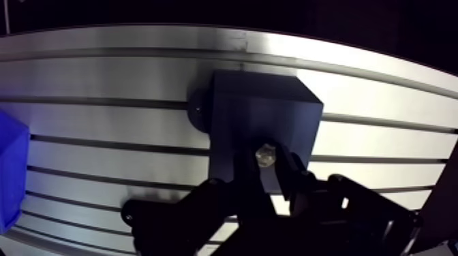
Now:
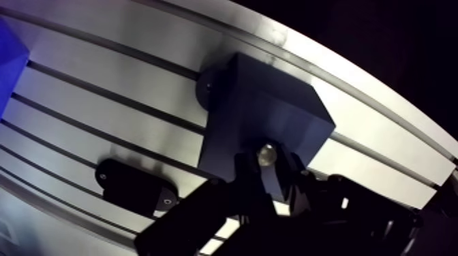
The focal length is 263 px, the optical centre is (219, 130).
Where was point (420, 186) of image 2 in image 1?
[439, 136]
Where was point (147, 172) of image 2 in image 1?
[166, 202]
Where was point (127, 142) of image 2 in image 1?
[141, 181]
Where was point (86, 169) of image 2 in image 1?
[113, 214]
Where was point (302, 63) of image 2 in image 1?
[273, 59]
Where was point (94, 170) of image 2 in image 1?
[119, 213]
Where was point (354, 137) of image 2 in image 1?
[352, 112]
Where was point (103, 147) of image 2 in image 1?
[121, 191]
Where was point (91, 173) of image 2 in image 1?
[118, 217]
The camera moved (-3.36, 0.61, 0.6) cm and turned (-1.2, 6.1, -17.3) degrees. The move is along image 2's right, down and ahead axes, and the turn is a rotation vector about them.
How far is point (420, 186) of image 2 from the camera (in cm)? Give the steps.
Match in image 1: (439, 136)
Lens distortion: too large to triangulate
Estimated depth ~ 28.4 cm
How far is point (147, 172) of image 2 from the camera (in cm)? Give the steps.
Match in image 1: (166, 202)
Lens distortion: small
Corrected for the turn = (166, 202) rotated by (1.2, -6.1, 17.3) degrees = (118, 175)
Shift in x = 118 - 147 = -29 px
Pixels from centre = 118 - 219 = -101 px
Depth = (focal length * move right - pixels from centre * move ahead) / shift = (263 * (-3.36) - (-101) * 0.6) / (-29) = (-883.68 - (-60.6)) / (-29) = -823.08 / (-29) = 28.4 cm
